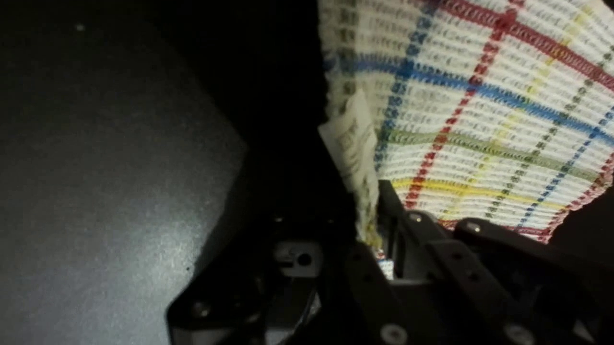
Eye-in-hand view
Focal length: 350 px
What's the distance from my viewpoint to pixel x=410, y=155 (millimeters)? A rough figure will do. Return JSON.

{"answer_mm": 170}

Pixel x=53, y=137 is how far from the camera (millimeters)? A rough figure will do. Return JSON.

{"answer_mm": 117}

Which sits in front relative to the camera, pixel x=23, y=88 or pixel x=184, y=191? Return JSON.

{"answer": "pixel x=23, y=88"}

